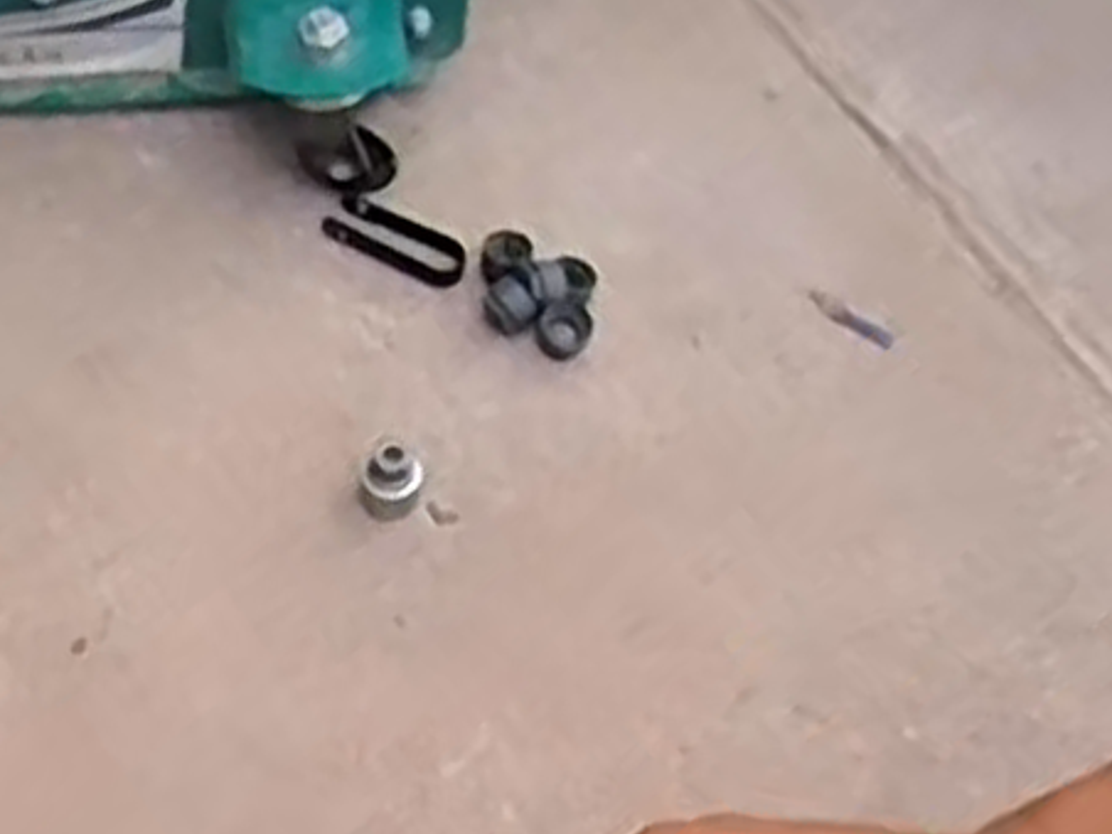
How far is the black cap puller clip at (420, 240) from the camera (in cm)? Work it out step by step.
Edges: (326, 216), (463, 277)
Actual size ~ 7.7 cm
Size in the image = sqrt((463 - 326)**2 + (277 - 216)**2) = 150 px
Focal length ~ 1760 px
Distance from the camera = focal length * actual size / size in the image = 1760 * 7.7 / 150 = 90.3 cm
